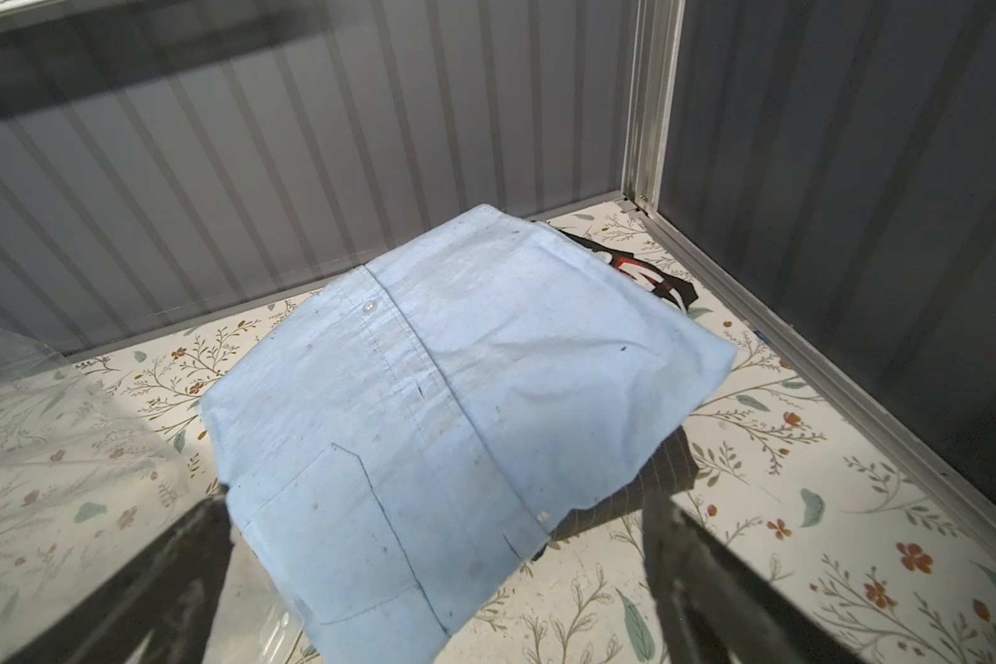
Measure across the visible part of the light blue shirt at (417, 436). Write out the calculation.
Real span ≈ 25.2 cm
Edges: (268, 571), (608, 265)
Span in the image = √((608 − 268)² + (571 − 265)²) = 457 px
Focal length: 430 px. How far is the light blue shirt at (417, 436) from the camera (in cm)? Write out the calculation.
Depth = focal length × real span / span in the image = 430 × 25.2 / 457 = 23.7 cm
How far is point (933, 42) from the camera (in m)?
0.278
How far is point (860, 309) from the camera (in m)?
0.375
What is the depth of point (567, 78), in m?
0.530
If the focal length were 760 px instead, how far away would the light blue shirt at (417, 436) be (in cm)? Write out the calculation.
Depth = focal length × real span / span in the image = 760 × 25.2 / 457 = 41.9 cm
